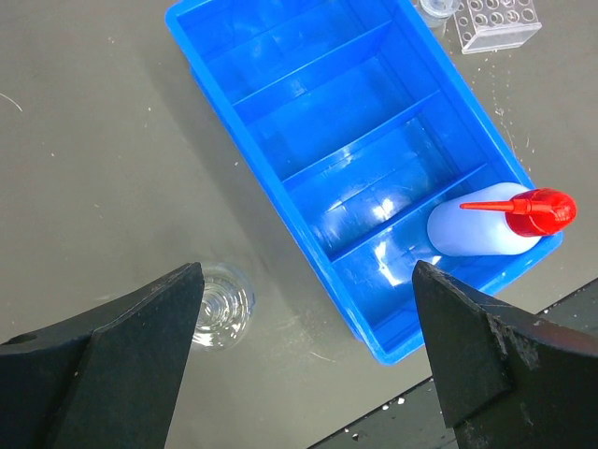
Which image half, left or right, should the arm drop a lid in so it is on the other side from the white squeeze bottle at [497, 220]?
1. left
2. right
1
Which of left or right would make the claim 'the white squeeze bottle at [497, 220] isn't on the gripper's ___' the truth, judging by the camera view?
1. right
2. left
2
Which side edge of the image, right or left, would the blue bin at [405, 126] reach first if pushed sideways along the shortest route out?
1. right
2. left
1
